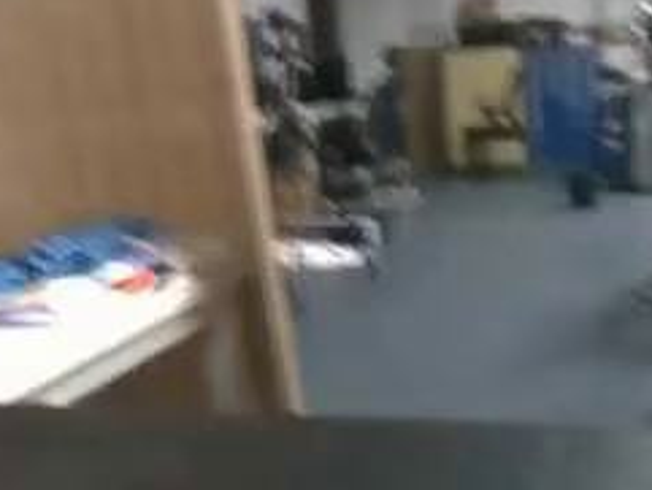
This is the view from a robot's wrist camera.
Q1. In terms of distance to the camera, which is greater: point column 41, row 4 or point column 472, row 234?
A1. point column 472, row 234

Q2. Estimate the real-world distance between point column 323, row 410 and point column 596, row 180. In meters, please.
A2. 3.83

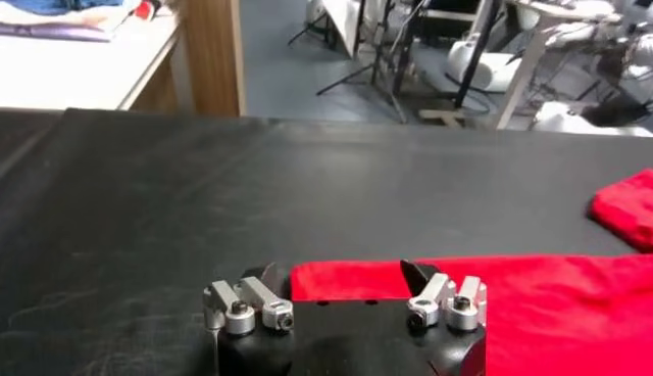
Q3. In terms of distance to the camera, which is greater: point column 324, row 107 or point column 149, row 241?
A3. point column 324, row 107

Q4. Estimate the real-world distance between point column 565, row 93 and point column 149, row 241. In meters, please.
A4. 3.37

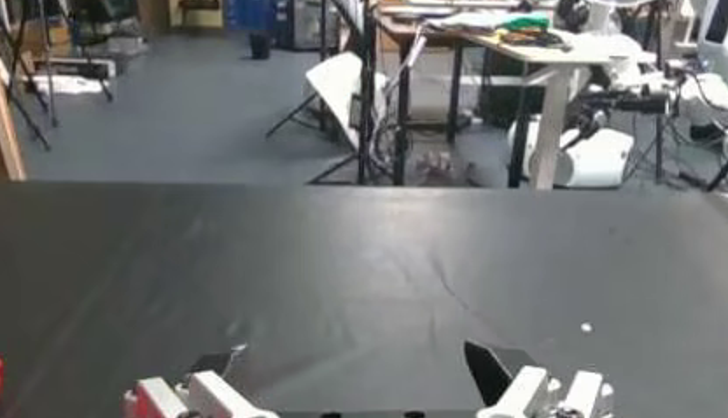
Q5. In terms of distance to the camera, which is greater: point column 448, row 181 or point column 34, row 226?
A5. point column 448, row 181

Q6. Estimate the real-world distance between point column 448, row 181 and point column 433, row 175. In meters, please.
A6. 0.08

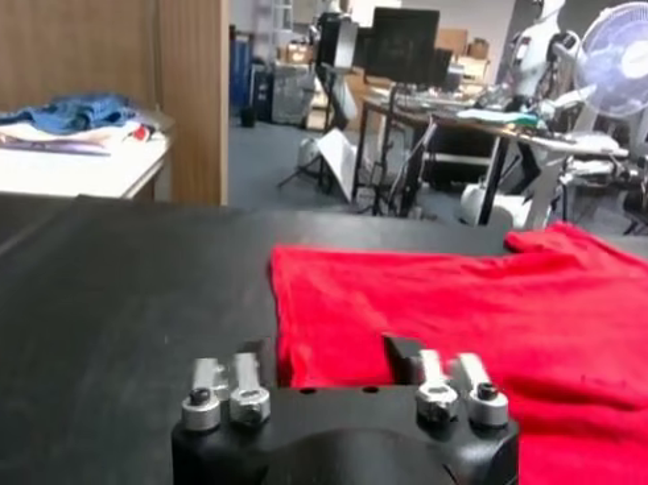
Q7. In terms of distance to the camera, which is greater: point column 296, row 285 or point column 308, row 92?
A7. point column 308, row 92

Q8. Estimate the real-world distance between point column 444, row 214 and point column 647, row 390. In meters, please.
A8. 3.06

